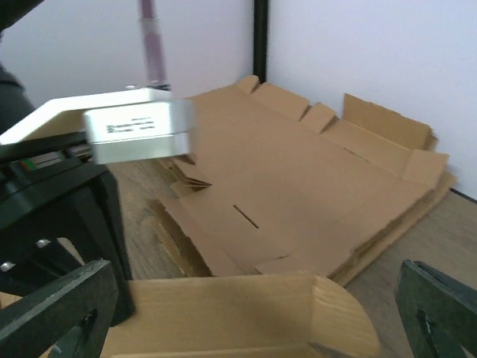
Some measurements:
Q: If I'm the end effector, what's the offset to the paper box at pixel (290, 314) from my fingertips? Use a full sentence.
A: The move that takes the tool tip to the paper box at pixel (290, 314), in its own frame, is 2.1 centimeters right, 8.3 centimeters down and 5.6 centimeters forward.
